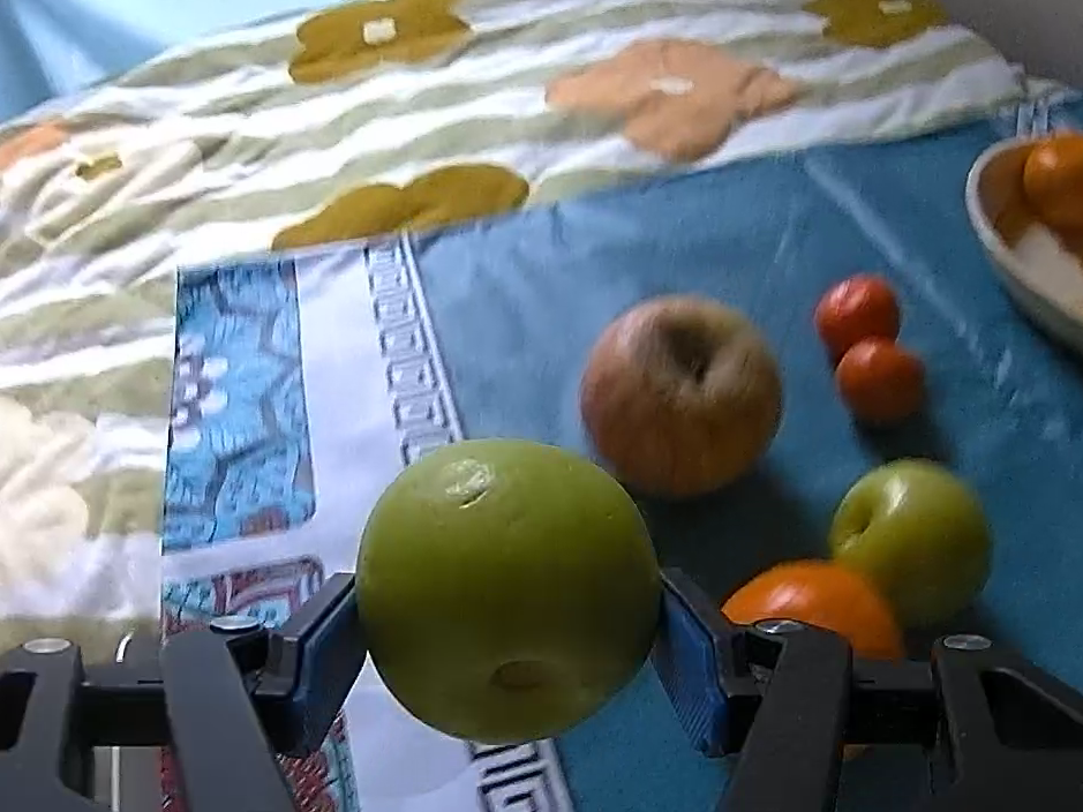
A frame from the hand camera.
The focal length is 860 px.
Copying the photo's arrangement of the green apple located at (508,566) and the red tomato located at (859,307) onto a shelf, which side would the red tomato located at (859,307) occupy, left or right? right
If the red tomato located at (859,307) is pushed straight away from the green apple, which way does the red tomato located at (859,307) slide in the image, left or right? right
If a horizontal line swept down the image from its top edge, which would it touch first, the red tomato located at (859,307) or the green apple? the red tomato
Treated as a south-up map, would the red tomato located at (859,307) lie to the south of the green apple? yes
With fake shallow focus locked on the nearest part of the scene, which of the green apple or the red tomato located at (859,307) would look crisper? the green apple
